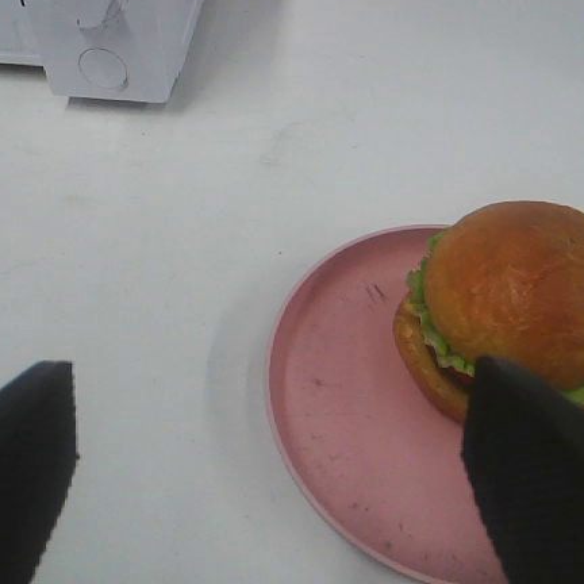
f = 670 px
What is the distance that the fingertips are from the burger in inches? 8.8 in
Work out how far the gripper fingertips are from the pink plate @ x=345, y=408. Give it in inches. 10.4 in
